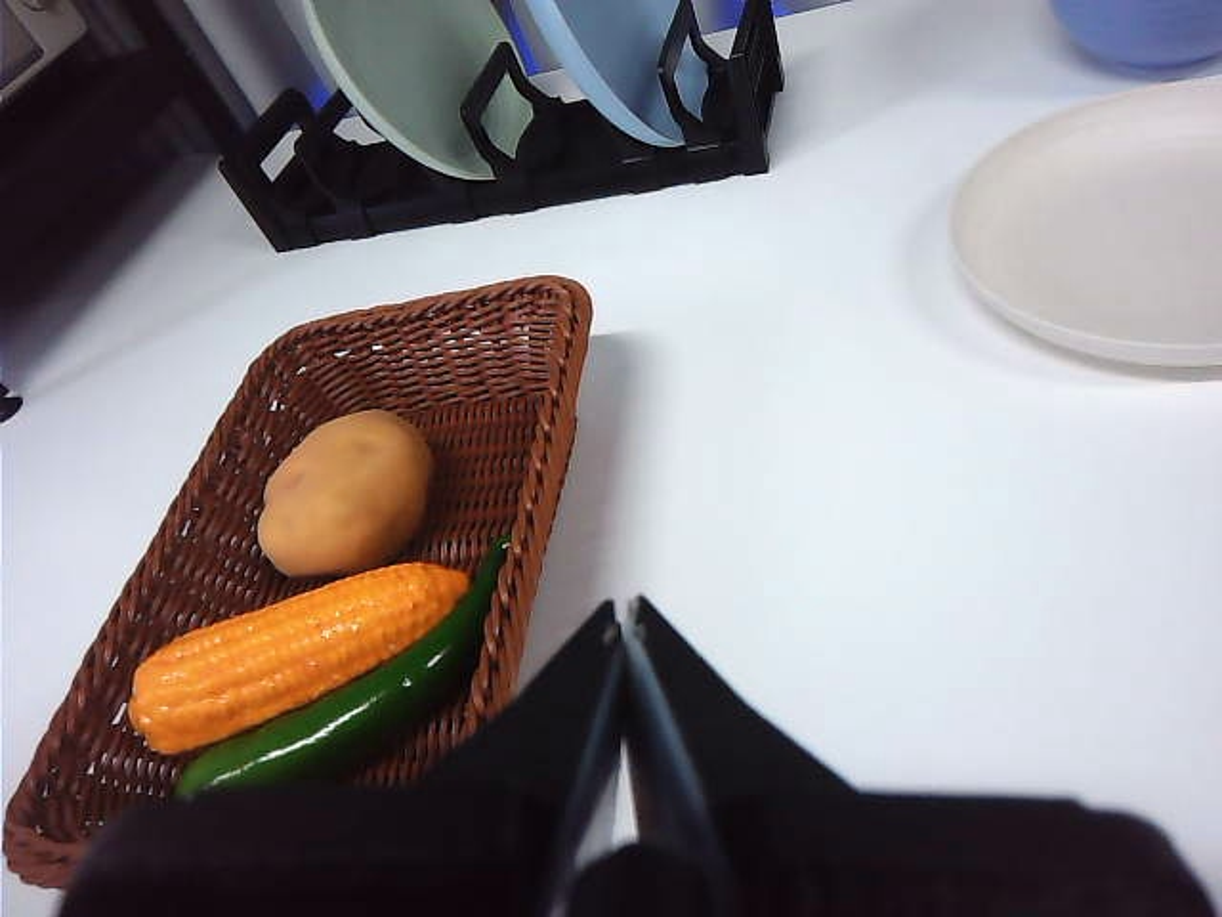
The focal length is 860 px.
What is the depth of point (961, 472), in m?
0.362
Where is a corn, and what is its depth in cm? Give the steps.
Position in the image: (260, 663)
Edges: (280, 602), (317, 696)
Apparent span = sqrt((317 - 280)^2 + (696 - 602)^2) = 101 px
True span: about 4.0 cm
Depth = focal length * true span / apparent span = 860 * 4.0 / 101 = 34.1 cm
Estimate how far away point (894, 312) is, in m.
0.440
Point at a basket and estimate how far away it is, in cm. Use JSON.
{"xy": [478, 363], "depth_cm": 46.2}
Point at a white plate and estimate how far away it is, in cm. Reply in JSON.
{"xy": [1089, 220], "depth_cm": 43.0}
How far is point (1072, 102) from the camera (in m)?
0.510
